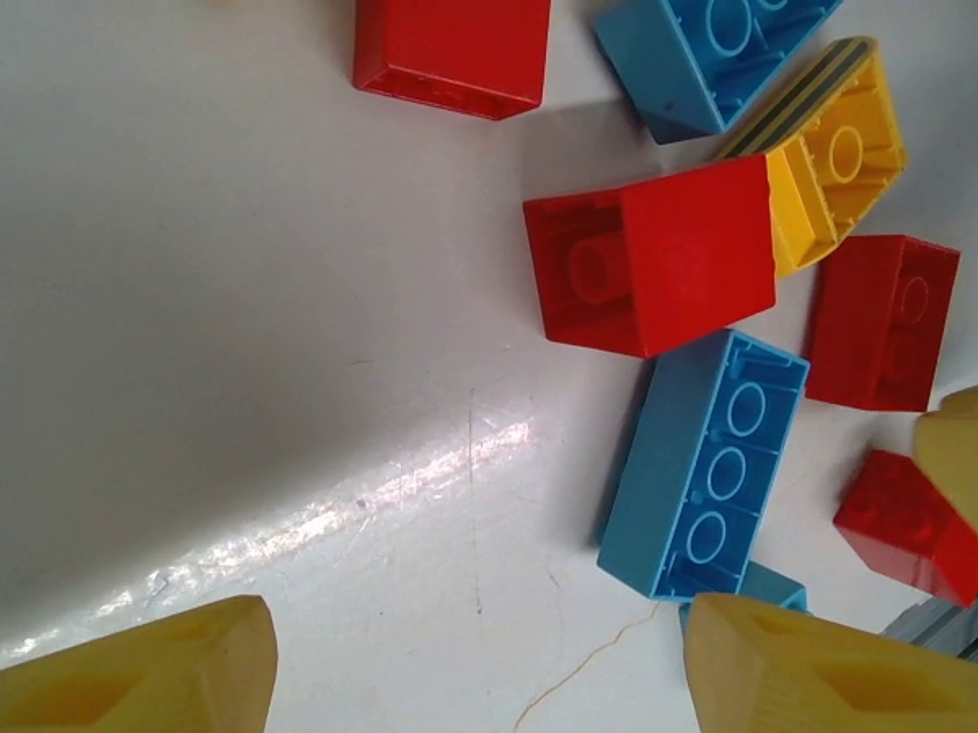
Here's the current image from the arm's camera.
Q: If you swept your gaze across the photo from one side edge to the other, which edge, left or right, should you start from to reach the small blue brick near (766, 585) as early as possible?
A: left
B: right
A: B
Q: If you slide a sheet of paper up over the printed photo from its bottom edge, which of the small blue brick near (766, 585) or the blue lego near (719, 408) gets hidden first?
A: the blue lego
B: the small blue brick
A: B
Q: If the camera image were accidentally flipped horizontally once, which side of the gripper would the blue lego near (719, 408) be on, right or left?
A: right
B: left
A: B
